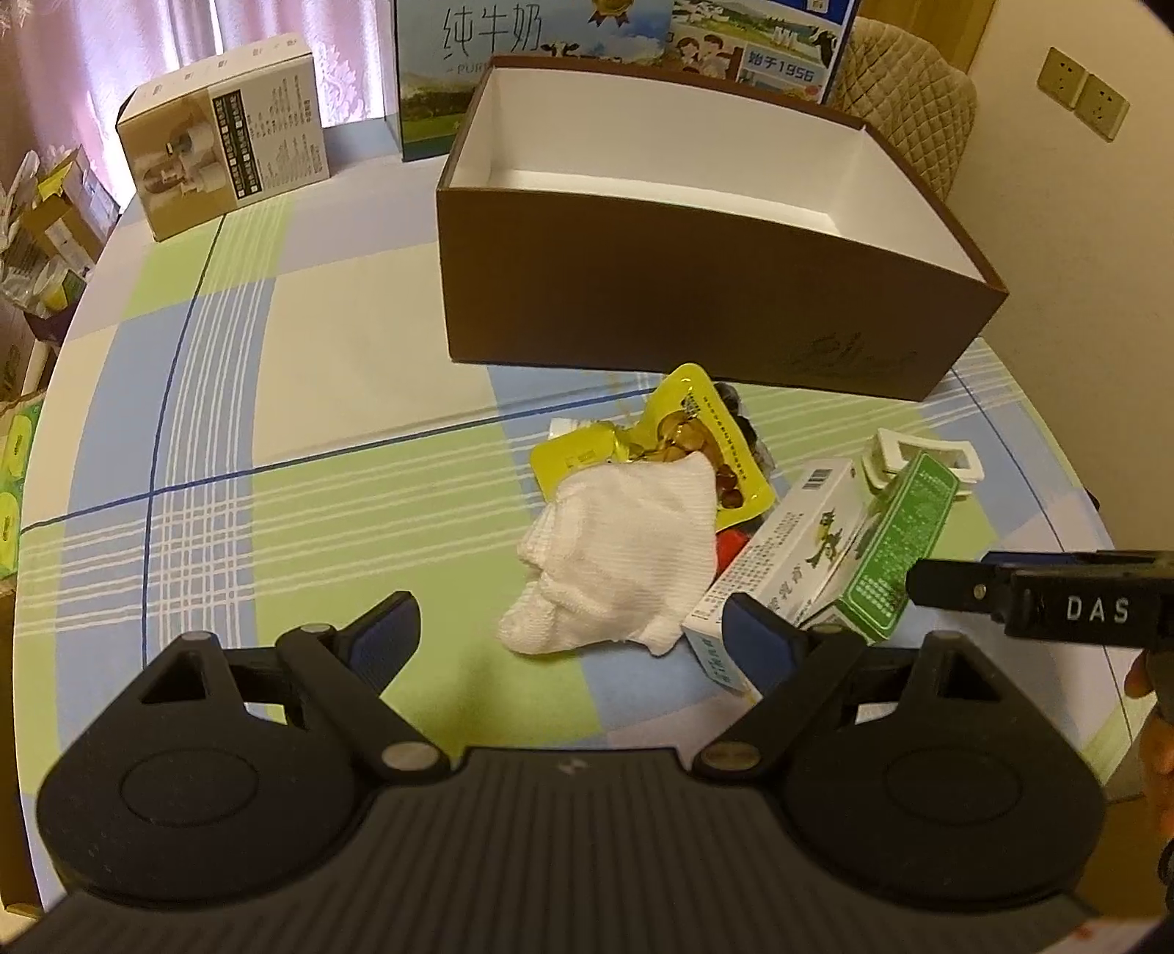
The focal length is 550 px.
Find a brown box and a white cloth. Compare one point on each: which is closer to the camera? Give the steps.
Brown box: at (625, 216), depth ≈ 23.1 cm
White cloth: at (621, 555), depth ≈ 20.2 cm
Comparison: 20.2 < 23.1
Closer to the camera: white cloth
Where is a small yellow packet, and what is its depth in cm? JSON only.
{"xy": [682, 419], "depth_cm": 25.3}
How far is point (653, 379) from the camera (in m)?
0.327
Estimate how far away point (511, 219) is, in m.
0.233
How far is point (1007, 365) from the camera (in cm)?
75.3
